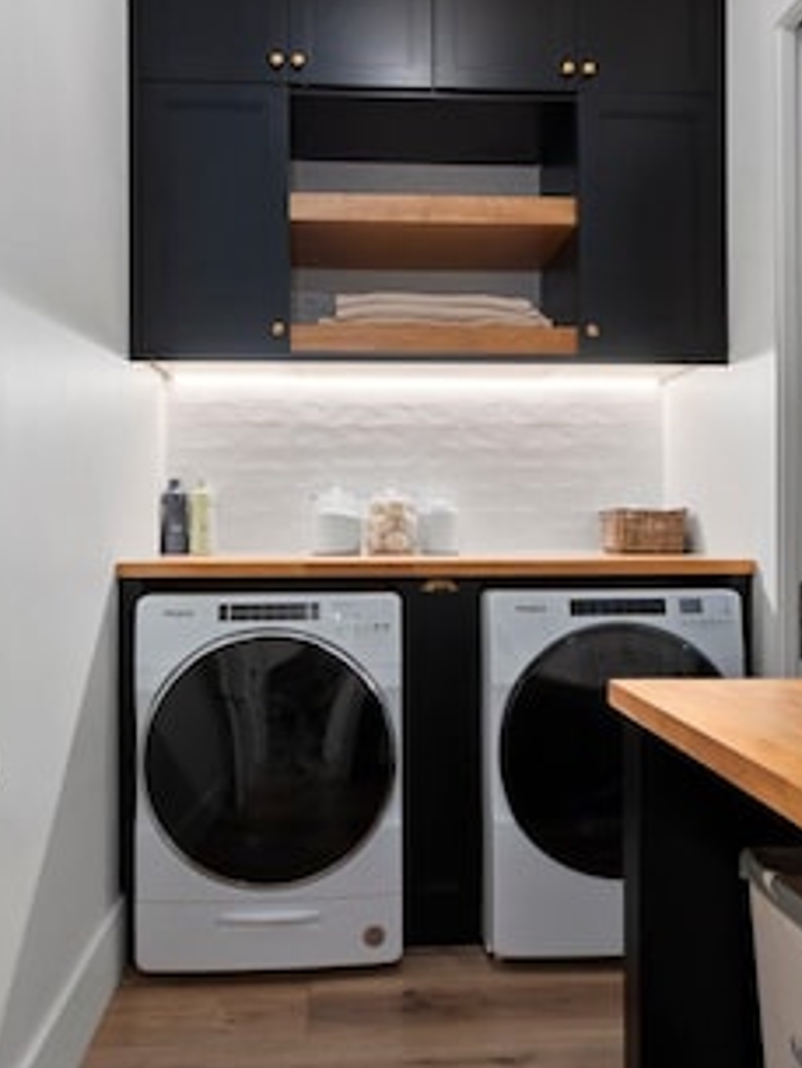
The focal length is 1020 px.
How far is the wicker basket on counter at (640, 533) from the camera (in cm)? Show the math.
Edges: (599, 530), (692, 531)
Physical size: about 27.3 cm
Size in pixels = sqrt((692 - 599)^2 + (531 - 530)^2) = 93 px
Depth = focal length * physical size / size in pixels = 1020 * 27.3 / 93 = 299.4 cm
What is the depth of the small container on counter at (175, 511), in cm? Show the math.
Edges: (175, 477), (175, 556)
Physical size: about 22.8 cm
Size in pixels = 556 - 477 = 79 px
Depth = focal length * physical size / size in pixels = 1020 * 22.8 / 79 = 294.4 cm
